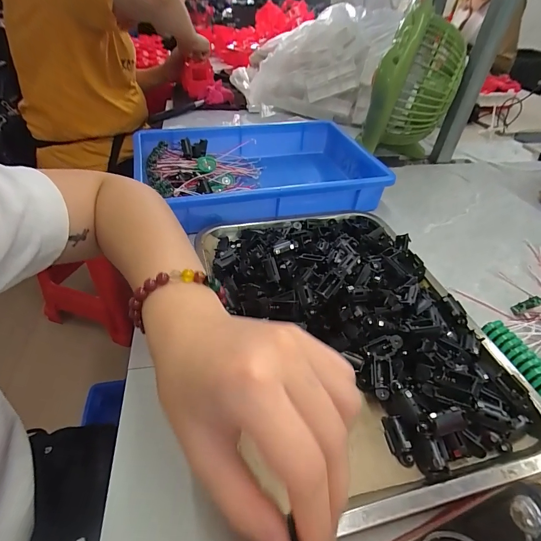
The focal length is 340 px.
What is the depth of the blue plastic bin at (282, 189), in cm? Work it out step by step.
Edges: (140, 181), (386, 168)
Real size ≈ 40.1 cm
Size in the image = √((386 − 140)² + (181 − 168)²) = 246 px
Distance from the camera = focal length × real size ÷ size in the image = 340 × 40.1 ÷ 246 = 55.4 cm
